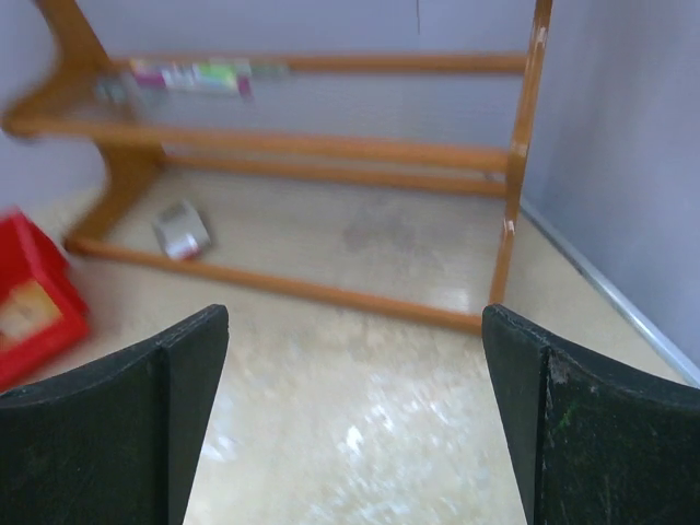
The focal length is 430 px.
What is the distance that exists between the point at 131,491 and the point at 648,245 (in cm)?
41.8

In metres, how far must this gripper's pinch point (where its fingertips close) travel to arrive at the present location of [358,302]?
0.243

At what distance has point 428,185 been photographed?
47.9 cm

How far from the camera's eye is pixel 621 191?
37.6cm

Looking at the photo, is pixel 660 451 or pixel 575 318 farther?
pixel 575 318

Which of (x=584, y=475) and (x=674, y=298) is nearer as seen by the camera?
(x=584, y=475)

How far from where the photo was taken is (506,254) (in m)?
0.369

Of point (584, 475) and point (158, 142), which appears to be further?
point (158, 142)

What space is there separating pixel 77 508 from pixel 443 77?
0.386m

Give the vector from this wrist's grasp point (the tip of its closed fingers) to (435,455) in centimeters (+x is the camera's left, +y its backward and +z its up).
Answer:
(-6.0, -16.8, -12.3)

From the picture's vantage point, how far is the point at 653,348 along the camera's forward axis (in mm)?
349

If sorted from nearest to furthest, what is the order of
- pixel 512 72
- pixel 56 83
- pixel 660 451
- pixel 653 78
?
1. pixel 660 451
2. pixel 653 78
3. pixel 512 72
4. pixel 56 83

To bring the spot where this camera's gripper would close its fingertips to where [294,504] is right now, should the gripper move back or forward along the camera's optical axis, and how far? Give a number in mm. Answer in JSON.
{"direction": "forward", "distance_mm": 160}

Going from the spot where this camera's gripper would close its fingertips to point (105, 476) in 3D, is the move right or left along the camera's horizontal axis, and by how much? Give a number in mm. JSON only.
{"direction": "left", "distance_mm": 45}

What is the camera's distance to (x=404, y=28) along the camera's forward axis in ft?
1.820

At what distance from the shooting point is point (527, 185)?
0.511 meters

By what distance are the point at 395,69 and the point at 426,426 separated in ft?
1.002

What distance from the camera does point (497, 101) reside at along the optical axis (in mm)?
441

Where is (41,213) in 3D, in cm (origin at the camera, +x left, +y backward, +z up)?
(44.5, -59.7, 7.7)

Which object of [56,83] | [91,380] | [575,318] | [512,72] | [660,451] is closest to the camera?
[660,451]

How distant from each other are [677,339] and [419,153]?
0.285 metres

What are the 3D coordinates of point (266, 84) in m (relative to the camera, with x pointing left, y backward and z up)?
(0.091, -0.427, 0.184)

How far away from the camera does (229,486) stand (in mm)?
324

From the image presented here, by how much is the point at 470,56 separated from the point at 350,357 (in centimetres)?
27.5

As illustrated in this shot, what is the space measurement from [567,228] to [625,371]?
424 mm

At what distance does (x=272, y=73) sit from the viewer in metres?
0.411

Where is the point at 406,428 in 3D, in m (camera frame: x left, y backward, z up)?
(-0.038, -0.333, -0.124)
